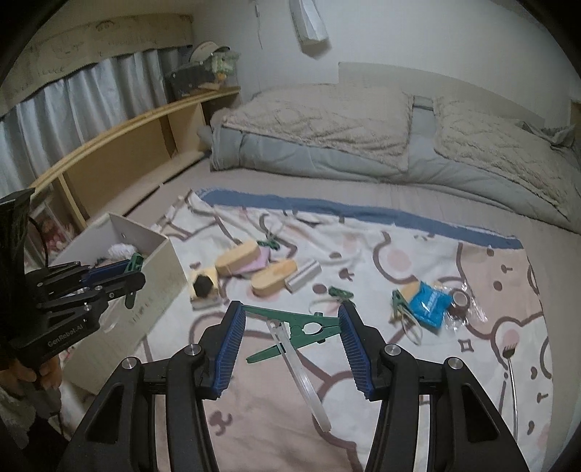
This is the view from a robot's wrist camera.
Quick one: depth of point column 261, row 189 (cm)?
roughly 68.8 centimeters

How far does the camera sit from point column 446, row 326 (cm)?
roughly 27.9 centimeters

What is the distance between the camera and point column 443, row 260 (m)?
roughly 0.371 meters

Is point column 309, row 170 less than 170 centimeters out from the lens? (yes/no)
yes

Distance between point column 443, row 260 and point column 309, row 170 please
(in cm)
roughly 51.2 centimeters

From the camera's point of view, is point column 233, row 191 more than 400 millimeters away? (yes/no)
yes

